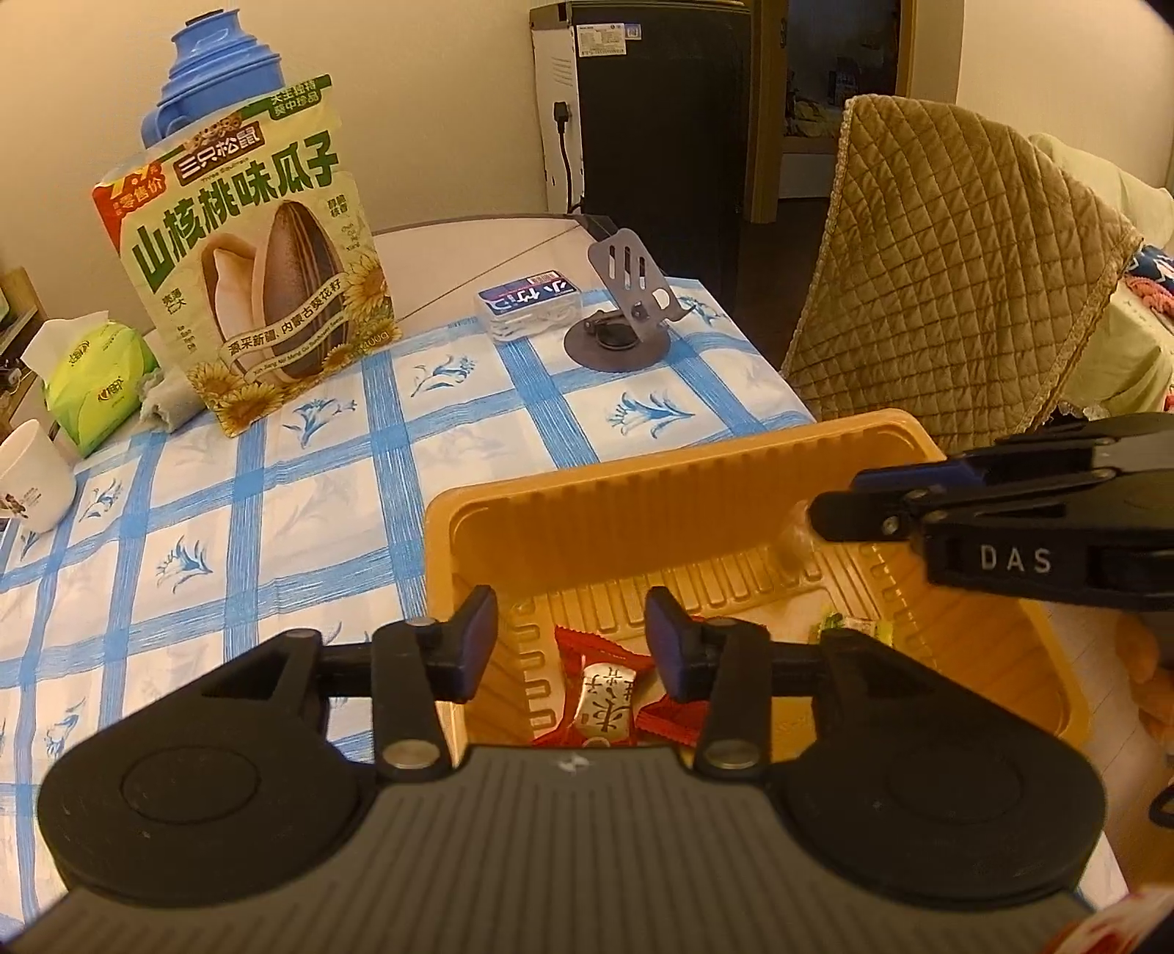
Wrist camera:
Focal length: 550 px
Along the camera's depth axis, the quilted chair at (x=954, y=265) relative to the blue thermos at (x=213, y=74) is farther.
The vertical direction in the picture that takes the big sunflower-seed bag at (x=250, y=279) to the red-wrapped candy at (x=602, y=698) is down.
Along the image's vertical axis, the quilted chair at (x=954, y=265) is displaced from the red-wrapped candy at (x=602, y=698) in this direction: up.
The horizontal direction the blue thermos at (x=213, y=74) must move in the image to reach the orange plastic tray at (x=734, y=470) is right.
